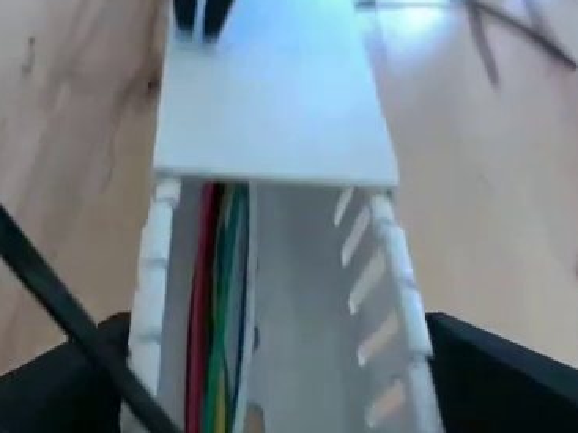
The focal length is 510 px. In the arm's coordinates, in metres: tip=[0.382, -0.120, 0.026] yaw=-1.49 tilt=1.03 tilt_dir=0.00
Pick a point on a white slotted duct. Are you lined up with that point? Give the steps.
White slotted duct: pixel (318, 359)
Going straight down, the gripper lands at: (259, 384)
Error right in the picture ≈ 0.016 m
Error up in the picture ≈ 0.008 m
Picture right, in the arm's axes = (cos(yaw), sin(yaw)) = (cos(-1.49), sin(-1.49)) = (0.081, -0.997)
Picture up, in the arm's axes = (-sin(yaw), cos(yaw)) = (0.997, 0.081)
Move = error right * picture right + error up * picture up = 0.016 * (0.081, -0.997) + 0.008 * (0.997, 0.081) = (0.009, -0.015) m
Goal = tip + move = (0.382, -0.120) + (0.009, -0.015) = (0.391, -0.135) m
Length of the move = sqrt(0.009^2 + (-0.015)^2) = 0.017 m
Lined up (within 0.02 m)? 0.017 < 0.02, so yes
